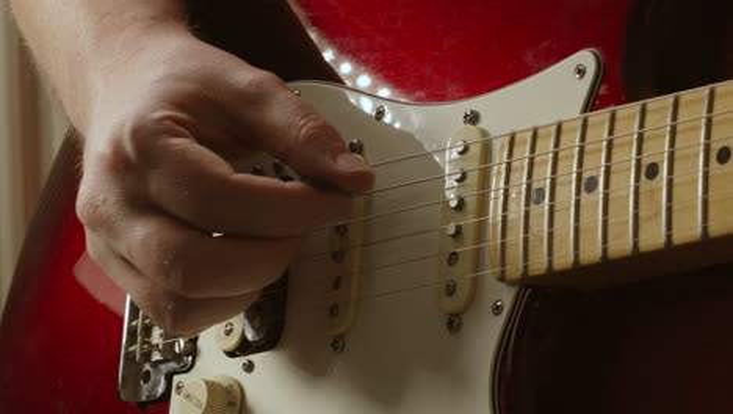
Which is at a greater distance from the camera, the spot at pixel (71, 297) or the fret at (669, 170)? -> The spot at pixel (71, 297).
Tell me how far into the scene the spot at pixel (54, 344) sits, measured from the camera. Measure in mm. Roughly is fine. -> 879 mm.
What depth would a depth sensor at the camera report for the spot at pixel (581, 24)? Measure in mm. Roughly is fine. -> 696 mm.
